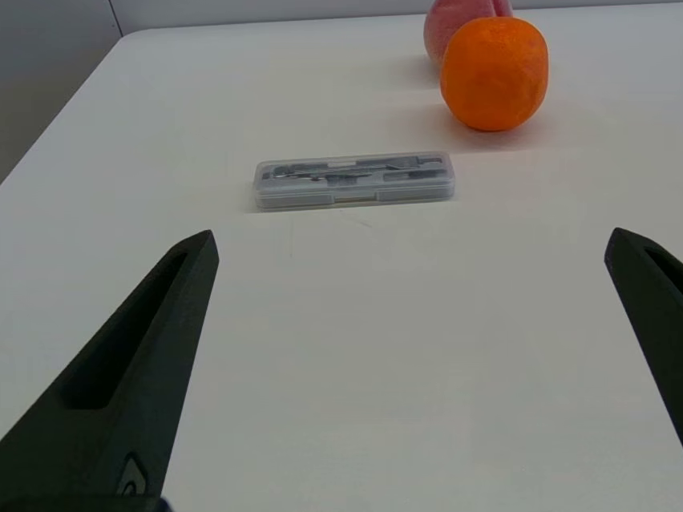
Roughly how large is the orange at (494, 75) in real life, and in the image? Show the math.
Physical size ≈ 7.5 cm
Edges: (494, 17), (494, 130)
Size in the image = 130 - 17 = 113 px
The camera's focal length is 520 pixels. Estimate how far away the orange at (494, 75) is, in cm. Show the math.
Distance from the camera = focal length × physical size / size in the image = 520 × 7.5 / 113 = 34.5 cm
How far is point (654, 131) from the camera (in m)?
0.38
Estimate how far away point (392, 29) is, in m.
0.54
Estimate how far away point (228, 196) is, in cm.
33.8
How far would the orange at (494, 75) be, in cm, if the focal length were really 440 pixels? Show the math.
Distance from the camera = focal length × physical size / size in the image = 440 × 7.5 / 113 = 29.2 cm
